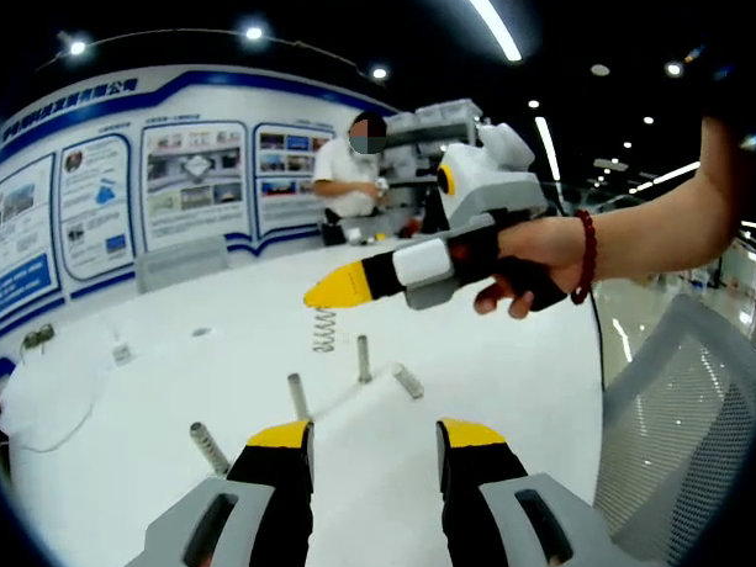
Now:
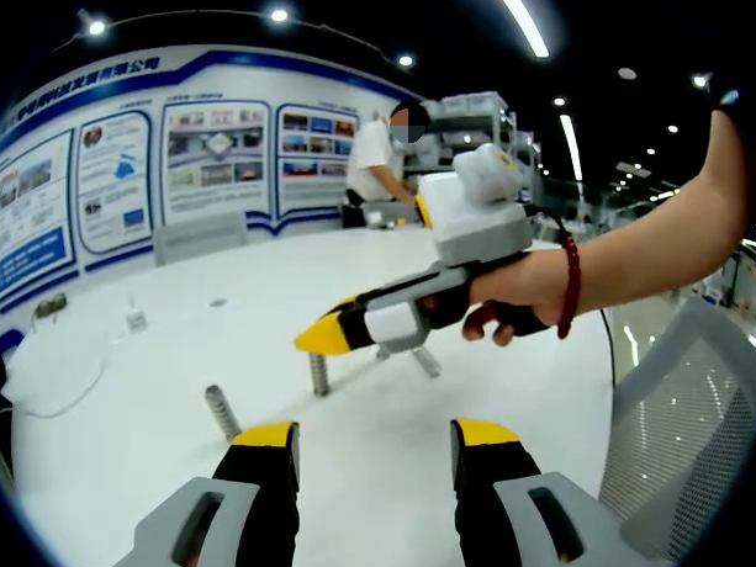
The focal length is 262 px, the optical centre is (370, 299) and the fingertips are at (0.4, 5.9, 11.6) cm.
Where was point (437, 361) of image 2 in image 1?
[419, 383]
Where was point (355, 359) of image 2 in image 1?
[338, 384]
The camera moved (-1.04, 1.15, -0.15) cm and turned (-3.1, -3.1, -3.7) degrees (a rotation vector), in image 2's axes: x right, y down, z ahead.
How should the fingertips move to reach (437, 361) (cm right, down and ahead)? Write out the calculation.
Match in image 1: (419, 383)
Lens distortion: too large to triangulate
Depth by eye ≈ 27.9 cm
Right of the camera ≈ 7.4 cm
Down from the camera ≈ 6.9 cm
From the fingertips = (right, down, depth) − fingertips = (7.4, 6.9, 27.9) − (0.4, 5.9, 11.6) = (7.0, 1.0, 16.3) cm
Between the fingers? no
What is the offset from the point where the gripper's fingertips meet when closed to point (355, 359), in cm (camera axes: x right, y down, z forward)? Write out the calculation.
Match in image 1: (338, 384)
Lens distortion: small
Corrected for the turn = (338, 384) rotated by (3.1, 3.1, 3.7) degrees = (348, 366)
Disparity in x = 348 − 355 = -7 px, too small to triangulate
Depth by eye ≈ 29.9 cm
Right of the camera = (x − centre x) × depth / focal length = (355 − 370) × 29.9 / 262 = -1.7 cm
Down from the camera = (y − centre y) × depth / focal length = (359 − 299) × 29.9 / 262 = 6.8 cm
From the fingertips = (right, down, depth) − fingertips = (-1.7, 6.8, 29.9) − (0.4, 5.9, 11.6) = (-2.1, 0.9, 18.3) cm
Between the fingers? no
